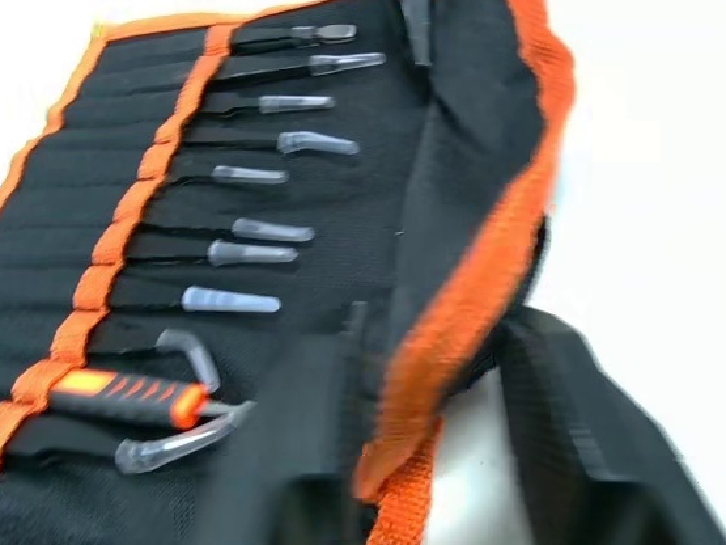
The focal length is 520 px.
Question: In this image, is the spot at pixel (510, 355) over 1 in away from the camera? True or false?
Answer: True

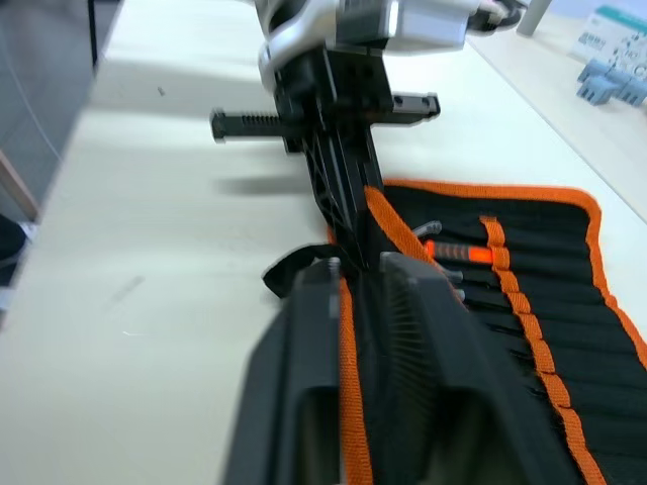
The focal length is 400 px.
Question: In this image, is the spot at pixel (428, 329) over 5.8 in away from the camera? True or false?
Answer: False

